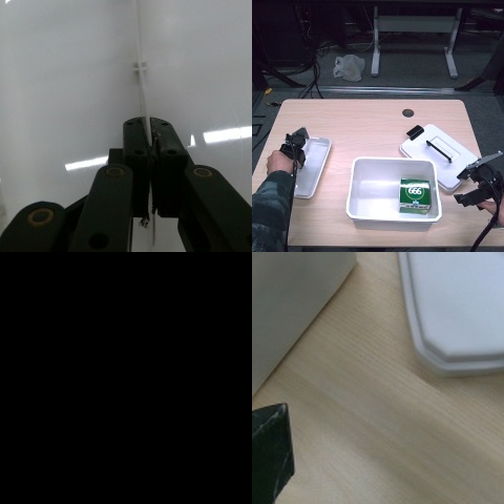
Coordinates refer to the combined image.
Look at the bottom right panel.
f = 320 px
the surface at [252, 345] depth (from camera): 17 cm
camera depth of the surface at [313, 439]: 19 cm
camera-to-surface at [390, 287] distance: 20 cm
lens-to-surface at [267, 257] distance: 13 cm
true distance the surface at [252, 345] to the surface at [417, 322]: 9 cm
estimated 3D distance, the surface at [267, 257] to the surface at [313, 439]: 10 cm
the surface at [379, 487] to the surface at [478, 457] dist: 6 cm
